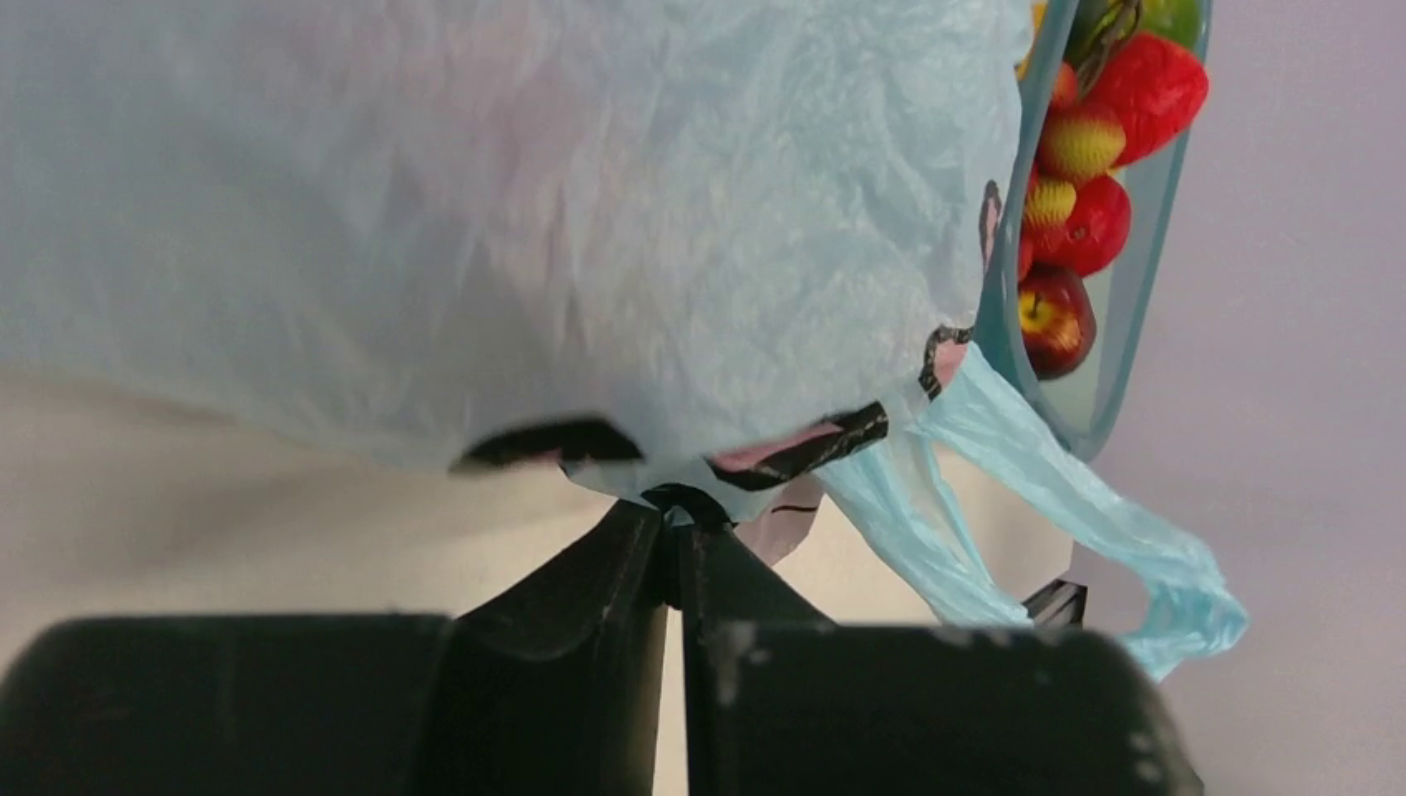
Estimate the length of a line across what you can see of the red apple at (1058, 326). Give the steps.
Actual size ≈ 6.4 cm
Opposite edges: (1043, 265), (1070, 372)
Apparent size = √((1070 - 1043)² + (372 - 265)²) = 110 px
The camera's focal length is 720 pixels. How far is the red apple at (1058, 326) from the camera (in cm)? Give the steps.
Distance = focal length × actual size / apparent size = 720 × 6.4 / 110 = 41.9 cm
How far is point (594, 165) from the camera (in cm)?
11.6
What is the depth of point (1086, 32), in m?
0.383
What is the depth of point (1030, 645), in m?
0.032
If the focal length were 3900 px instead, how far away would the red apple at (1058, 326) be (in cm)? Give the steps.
Distance = focal length × actual size / apparent size = 3900 × 6.4 / 110 = 226.9 cm
